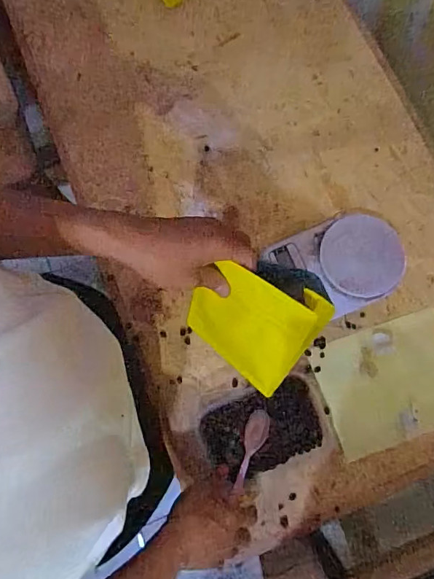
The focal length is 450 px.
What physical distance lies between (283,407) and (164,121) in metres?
0.491

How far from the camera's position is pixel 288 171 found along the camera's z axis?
72.8cm

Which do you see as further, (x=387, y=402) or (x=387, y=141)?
(x=387, y=141)

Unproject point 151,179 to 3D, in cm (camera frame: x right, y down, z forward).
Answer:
(-10.9, -18.2, 72.8)

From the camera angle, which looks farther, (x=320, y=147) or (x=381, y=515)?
(x=320, y=147)

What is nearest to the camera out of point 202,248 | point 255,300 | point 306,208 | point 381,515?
point 202,248

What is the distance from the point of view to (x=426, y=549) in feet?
1.775

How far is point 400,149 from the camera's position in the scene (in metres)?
0.732

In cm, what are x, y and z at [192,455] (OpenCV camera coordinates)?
(-3.4, 22.7, 62.8)

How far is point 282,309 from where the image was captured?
429mm

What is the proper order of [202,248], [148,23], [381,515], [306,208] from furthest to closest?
[148,23]
[306,208]
[381,515]
[202,248]

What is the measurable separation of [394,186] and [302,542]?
1.795 ft

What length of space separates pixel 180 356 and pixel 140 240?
0.320 m

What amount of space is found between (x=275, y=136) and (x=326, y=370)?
1.269 ft

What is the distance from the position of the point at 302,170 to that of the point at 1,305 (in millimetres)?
542

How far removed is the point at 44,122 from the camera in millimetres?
747

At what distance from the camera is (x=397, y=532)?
0.597 meters

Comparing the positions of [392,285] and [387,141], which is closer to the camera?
[392,285]

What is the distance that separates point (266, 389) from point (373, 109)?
528mm

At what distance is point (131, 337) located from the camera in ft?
2.226

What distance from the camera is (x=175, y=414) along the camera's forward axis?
0.646m

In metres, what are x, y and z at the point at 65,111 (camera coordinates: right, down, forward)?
(-0.262, -0.307, 0.757)

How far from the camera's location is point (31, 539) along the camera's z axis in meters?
0.251
